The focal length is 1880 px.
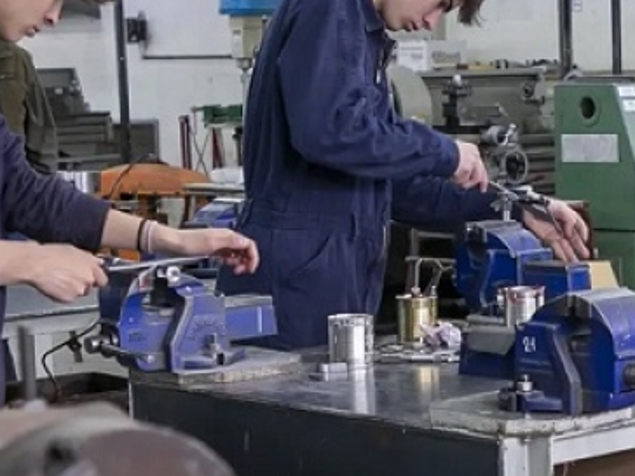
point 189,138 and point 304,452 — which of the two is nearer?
point 304,452

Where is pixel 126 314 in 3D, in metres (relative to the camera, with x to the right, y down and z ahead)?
(-0.24, 0.10, 2.41)

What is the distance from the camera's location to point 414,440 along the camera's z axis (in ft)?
6.97

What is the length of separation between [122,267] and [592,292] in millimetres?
624

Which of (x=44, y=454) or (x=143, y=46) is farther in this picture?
(x=143, y=46)

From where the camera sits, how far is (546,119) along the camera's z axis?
20.8ft

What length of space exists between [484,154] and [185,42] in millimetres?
5765

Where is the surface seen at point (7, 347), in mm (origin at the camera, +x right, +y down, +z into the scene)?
(-614, 221, 3846)

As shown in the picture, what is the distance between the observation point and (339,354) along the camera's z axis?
8.38 feet

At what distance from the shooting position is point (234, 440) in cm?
240

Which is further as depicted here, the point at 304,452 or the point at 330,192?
the point at 330,192

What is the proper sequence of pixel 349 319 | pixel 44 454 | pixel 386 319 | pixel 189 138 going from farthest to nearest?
pixel 189 138 > pixel 386 319 > pixel 349 319 > pixel 44 454

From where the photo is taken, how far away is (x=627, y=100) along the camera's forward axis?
5.22 m

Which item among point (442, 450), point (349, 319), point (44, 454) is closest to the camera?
point (44, 454)

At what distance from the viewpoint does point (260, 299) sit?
2536mm

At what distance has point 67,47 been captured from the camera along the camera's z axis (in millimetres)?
11209

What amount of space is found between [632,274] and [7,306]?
2290 mm

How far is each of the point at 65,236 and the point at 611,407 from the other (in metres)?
0.82

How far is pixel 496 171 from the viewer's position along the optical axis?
4.95m

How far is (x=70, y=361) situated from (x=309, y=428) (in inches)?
131

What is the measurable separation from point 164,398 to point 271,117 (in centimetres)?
58

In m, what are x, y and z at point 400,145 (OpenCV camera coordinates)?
(0.12, -0.14, 2.78)

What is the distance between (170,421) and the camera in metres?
2.46
